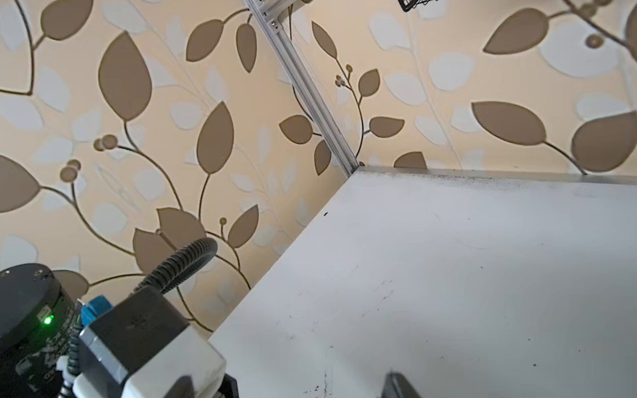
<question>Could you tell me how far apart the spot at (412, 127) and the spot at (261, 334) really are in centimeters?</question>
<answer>Approx. 48.7 centimeters</answer>
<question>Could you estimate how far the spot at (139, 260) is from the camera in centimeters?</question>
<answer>Approx. 68.0 centimeters</answer>
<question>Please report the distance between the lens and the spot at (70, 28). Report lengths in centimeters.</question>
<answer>Approx. 57.5 centimeters</answer>
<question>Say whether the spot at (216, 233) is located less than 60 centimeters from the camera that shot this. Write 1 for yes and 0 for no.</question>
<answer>0</answer>
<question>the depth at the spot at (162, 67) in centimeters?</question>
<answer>Approx. 67.2 centimeters</answer>
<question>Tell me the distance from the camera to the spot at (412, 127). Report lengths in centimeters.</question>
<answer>Approx. 71.6 centimeters</answer>
